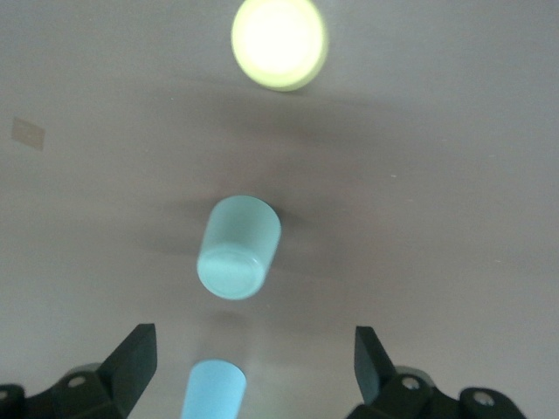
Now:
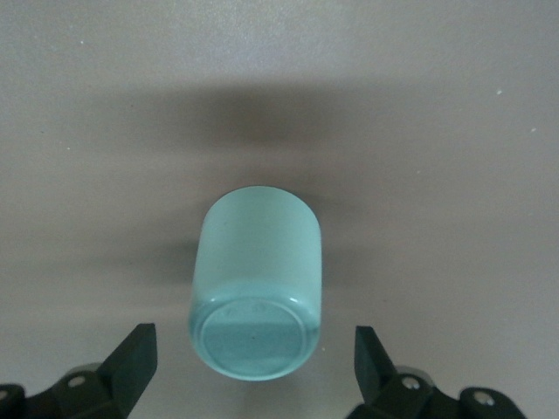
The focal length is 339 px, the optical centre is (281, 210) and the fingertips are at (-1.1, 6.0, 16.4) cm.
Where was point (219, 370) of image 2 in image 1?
[207, 287]
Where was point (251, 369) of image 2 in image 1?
[223, 290]
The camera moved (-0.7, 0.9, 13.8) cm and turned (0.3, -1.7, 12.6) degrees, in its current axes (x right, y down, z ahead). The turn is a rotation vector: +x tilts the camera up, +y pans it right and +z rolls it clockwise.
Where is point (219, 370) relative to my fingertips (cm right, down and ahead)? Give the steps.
Same point in image 1: (207, 287)
Lens distortion: small
Without the rotation = (207, 287) rotated by (-0.3, 1.7, -12.6) degrees = (236, 302)
Shift in y = 302 - 370 = -68 px
Pixels from centre = 302 - 210 = 92 px
Depth = (focal length * move down - pixels from centre * move ahead) / shift = (339 * 0.9 - 92 * 13.8) / (-68) = (305.1 - 1269.6) / (-68) = -964.5 / (-68) = 14.2 cm
Right of the camera = (x - centre x) * depth / focal length = (219 - 281) * 14.2 / 339 = -2.6 cm
Down from the camera = (y - centre y) * depth / focal length = (370 - 210) * 14.2 / 339 = 6.7 cm
From the fingertips = (right, down, depth) - fingertips = (-2.6, 6.7, 14.2) - (-1.1, 6.0, 16.4) = (-1.5, 0.7, -2.2) cm
Would the fingertips close on that exact spot? yes
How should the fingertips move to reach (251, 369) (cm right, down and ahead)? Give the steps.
Same point in image 1: (223, 290)
Lens distortion: small
Without the rotation = (223, 290) rotated by (-0.3, 1.7, -12.6) degrees = (252, 301)
Shift in y = 301 - 369 = -68 px
Pixels from centre = 301 - 210 = 91 px
Depth = (focal length * move down - pixels from centre * move ahead) / shift = (339 * 0.9 - 91 * 13.8) / (-68) = (305.1 - 1255.8) / (-68) = -950.7 / (-68) = 14.0 cm
Right of the camera = (x - centre x) * depth / focal length = (251 - 281) * 14.0 / 339 = -1.2 cm
Down from the camera = (y - centre y) * depth / focal length = (369 - 210) * 14.0 / 339 = 6.6 cm
From the fingertips = (right, down, depth) - fingertips = (-1.2, 6.6, 14.0) - (-1.1, 6.0, 16.4) = (-0.1, 0.6, -2.4) cm
Would the fingertips close on that exact spot? yes
